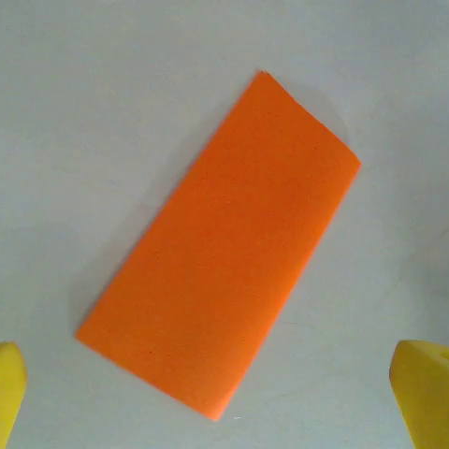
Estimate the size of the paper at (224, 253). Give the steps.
Real size ≈ 19.8 cm
Edge pixels: (144, 380), (311, 115)
Size in pixels = √((311 − 144)² + (380 − 115)²) = 313 px
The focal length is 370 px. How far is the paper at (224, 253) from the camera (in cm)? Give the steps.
Distance = focal length × real size / size in pixels = 370 × 19.8 / 313 = 23.4 cm
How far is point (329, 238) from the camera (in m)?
0.253
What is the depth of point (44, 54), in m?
0.187
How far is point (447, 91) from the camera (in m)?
0.308
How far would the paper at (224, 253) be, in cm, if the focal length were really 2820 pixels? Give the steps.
Distance = focal length × real size / size in pixels = 2820 × 19.8 / 313 = 178.4 cm
